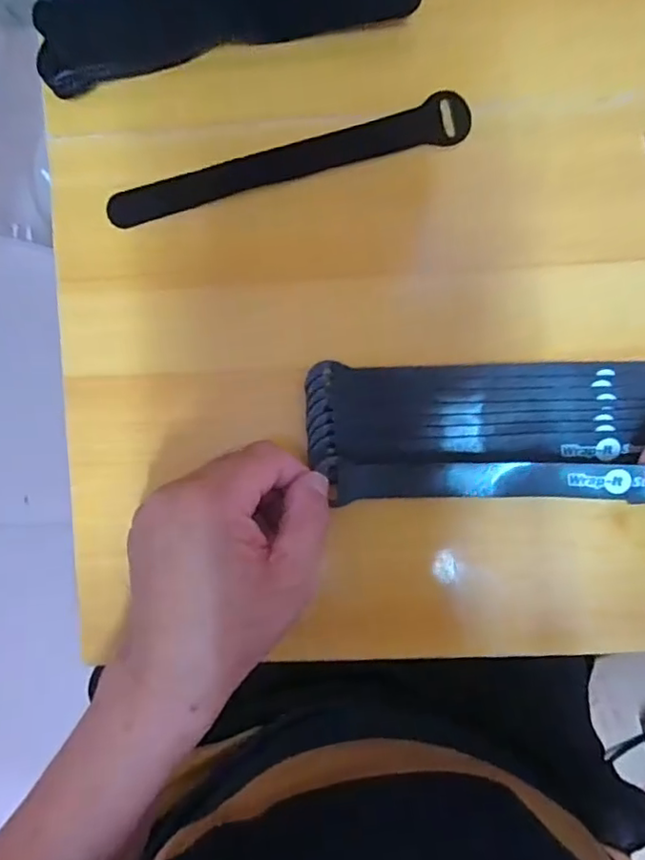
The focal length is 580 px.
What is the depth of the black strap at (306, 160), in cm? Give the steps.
Opposite edges: (107, 206), (471, 112)
Physical size ~ 20.5 cm
Apparent size = sqrt((471 - 107)**2 + (206 - 112)**2) = 376 px
Depth = focal length * physical size / apparent size = 580 * 20.5 / 376 = 31.6 cm
